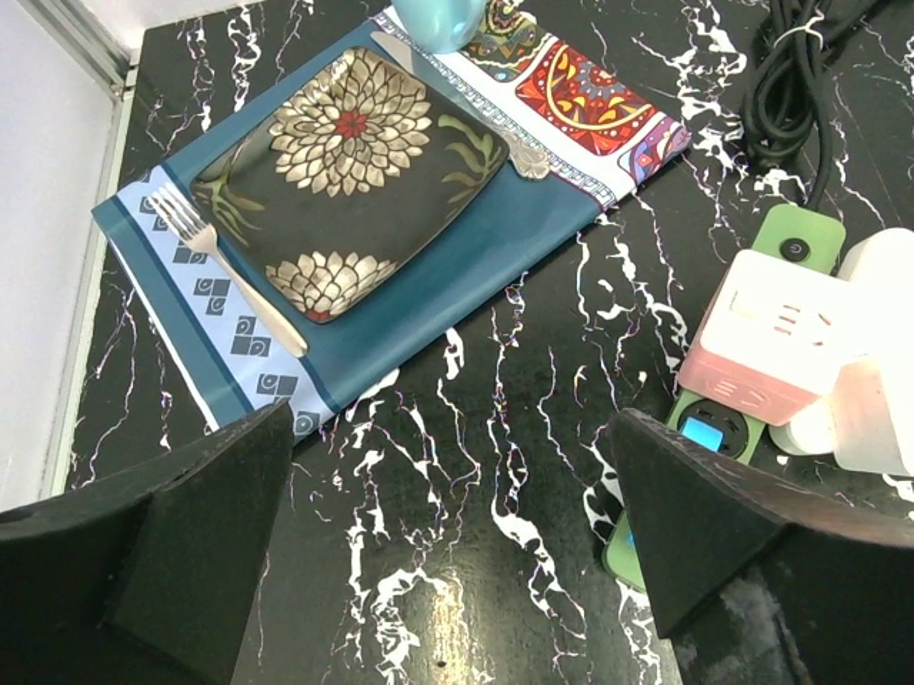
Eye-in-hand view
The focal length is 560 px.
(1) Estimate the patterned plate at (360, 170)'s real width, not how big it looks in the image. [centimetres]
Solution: 19.3
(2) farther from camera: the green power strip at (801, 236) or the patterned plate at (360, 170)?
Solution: patterned plate
